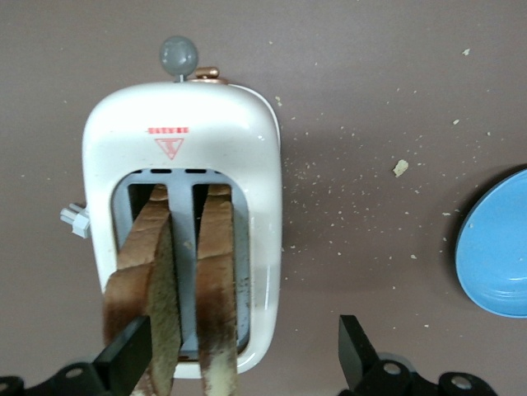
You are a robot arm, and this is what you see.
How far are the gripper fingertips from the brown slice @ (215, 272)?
3.4 cm

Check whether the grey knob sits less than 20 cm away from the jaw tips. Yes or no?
yes

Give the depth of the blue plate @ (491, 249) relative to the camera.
38.8 cm

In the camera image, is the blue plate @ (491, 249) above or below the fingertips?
above

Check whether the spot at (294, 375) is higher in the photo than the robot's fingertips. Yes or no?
no

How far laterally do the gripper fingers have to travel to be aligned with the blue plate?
right 28.6 cm

